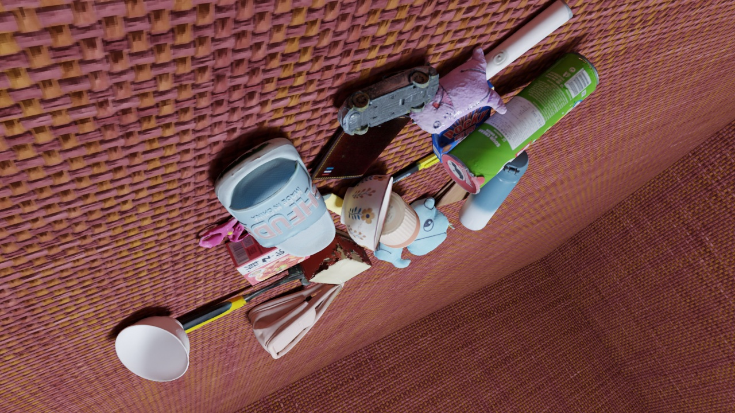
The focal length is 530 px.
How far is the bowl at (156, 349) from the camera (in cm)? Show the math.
Edges: (115, 349), (189, 349)
True span across the line of sight: about 12.0 cm
Apparent span = 189 - 115 = 74 px
Depth = focal length * true span / apparent span = 530 * 12.0 / 74 = 85.9 cm
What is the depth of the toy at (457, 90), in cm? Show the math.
Edges: (409, 116), (488, 85)
True span across the line of sight: about 9.9 cm
Apparent span = sqrt((488 - 409)^2 + (116 - 85)^2) = 85 px
Depth = focal length * true span / apparent span = 530 * 9.9 / 85 = 61.7 cm
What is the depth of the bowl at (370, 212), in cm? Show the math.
Edges: (379, 174), (362, 247)
True span across the line of sight: about 11.0 cm
Apparent span = sqrt((379 - 362)^2 + (247 - 174)^2) = 75 px
Depth = focal length * true span / apparent span = 530 * 11.0 / 75 = 77.7 cm
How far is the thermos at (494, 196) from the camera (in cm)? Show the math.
Edges: (523, 151), (465, 227)
True span across the line of sight: about 18.7 cm
Apparent span = sqrt((523 - 465)^2 + (227 - 151)^2) = 96 px
Depth = focal length * true span / apparent span = 530 * 18.7 / 96 = 103.2 cm
